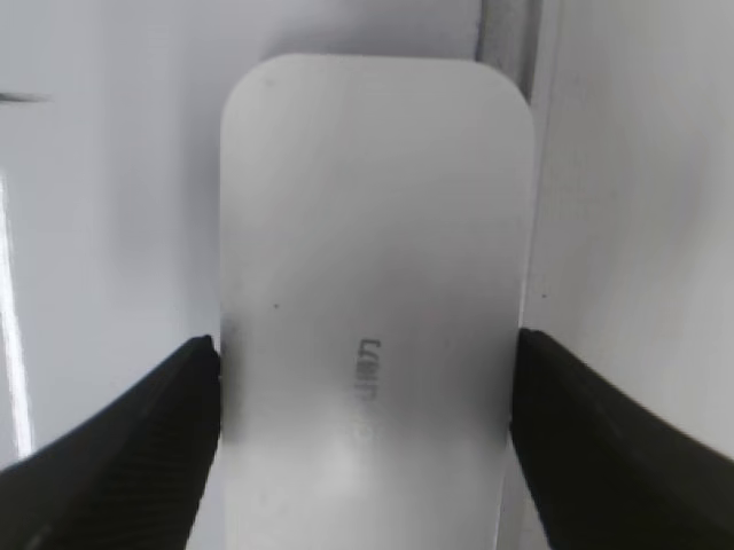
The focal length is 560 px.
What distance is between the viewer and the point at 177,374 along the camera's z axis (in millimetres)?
97

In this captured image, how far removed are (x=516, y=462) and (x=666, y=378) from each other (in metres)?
0.049

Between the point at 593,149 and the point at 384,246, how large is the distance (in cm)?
7.4

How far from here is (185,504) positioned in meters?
0.100

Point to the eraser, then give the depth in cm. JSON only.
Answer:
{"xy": [373, 298], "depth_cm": 10.6}

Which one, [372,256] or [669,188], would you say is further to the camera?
[669,188]

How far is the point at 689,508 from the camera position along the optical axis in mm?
63

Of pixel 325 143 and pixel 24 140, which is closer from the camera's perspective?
pixel 325 143

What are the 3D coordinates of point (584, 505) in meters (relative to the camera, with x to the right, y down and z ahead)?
(0.034, 0.040, 0.090)

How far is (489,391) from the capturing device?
0.110 meters

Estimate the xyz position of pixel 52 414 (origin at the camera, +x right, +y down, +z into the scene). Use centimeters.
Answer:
(-8.9, 4.5, 15.9)

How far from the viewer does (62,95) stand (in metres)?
0.139

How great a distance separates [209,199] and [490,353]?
3.16 inches

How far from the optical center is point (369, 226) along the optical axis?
0.105m

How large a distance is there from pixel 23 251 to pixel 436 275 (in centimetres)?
11.1

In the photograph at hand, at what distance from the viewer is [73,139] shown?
0.141 m

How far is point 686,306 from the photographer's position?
0.513 feet
